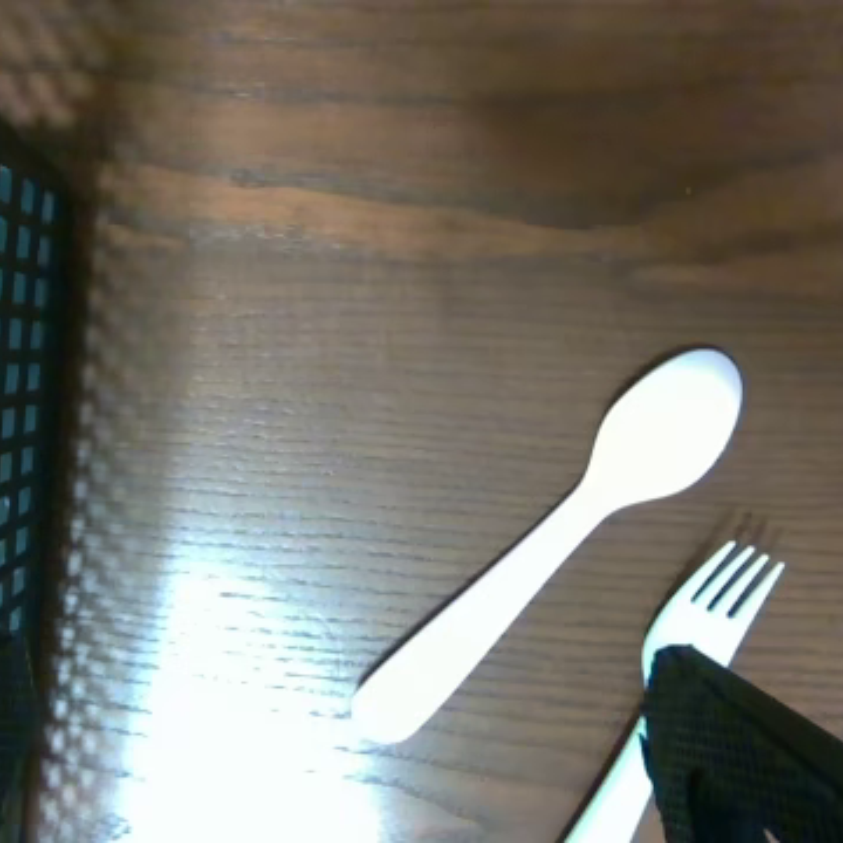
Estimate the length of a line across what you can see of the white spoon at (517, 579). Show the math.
Real size ≈ 16.3 cm
Endpoints: (362, 735), (733, 364)
Size in pixels = √((733 − 362)² + (735 − 364)²) = 525 px
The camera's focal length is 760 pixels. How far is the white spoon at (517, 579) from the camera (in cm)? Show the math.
Distance from the camera = focal length × real size / size in pixels = 760 × 16.3 / 525 = 23.6 cm
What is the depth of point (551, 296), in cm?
23.1
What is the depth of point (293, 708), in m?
0.247
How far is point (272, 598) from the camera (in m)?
0.245
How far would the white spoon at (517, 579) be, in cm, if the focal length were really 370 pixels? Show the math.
Distance from the camera = focal length × real size / size in pixels = 370 × 16.3 / 525 = 11.5 cm
